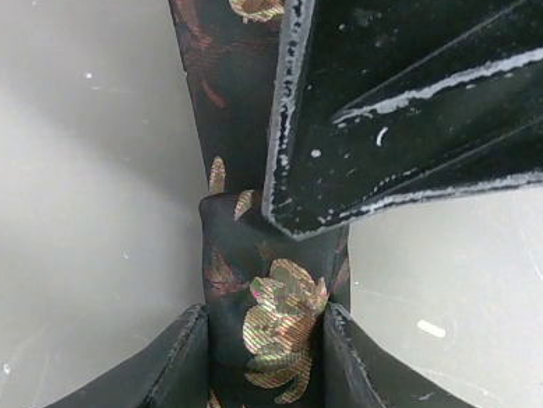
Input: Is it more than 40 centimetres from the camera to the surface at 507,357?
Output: No.
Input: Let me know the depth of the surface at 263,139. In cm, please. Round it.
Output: Roughly 15 centimetres.
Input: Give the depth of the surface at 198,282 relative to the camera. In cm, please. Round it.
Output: Its depth is about 15 centimetres.
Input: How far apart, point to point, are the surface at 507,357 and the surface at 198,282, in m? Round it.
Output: It comes to 0.09 metres.
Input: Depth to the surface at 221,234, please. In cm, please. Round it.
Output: Roughly 13 centimetres from the viewpoint.
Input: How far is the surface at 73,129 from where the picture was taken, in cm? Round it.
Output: Estimated at 16 centimetres.
